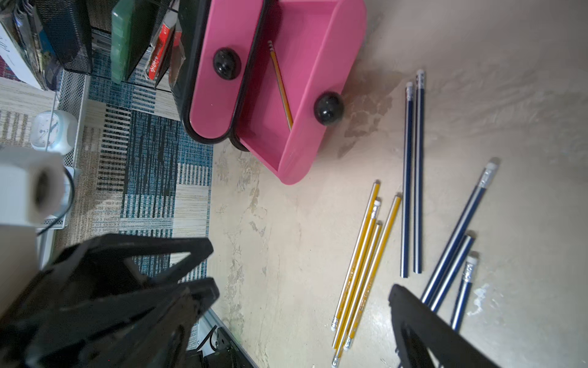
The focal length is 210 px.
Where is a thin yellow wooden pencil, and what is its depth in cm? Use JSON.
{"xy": [376, 183], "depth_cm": 24.5}
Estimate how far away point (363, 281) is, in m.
0.249
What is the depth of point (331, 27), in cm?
18.2
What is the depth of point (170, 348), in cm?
8.2
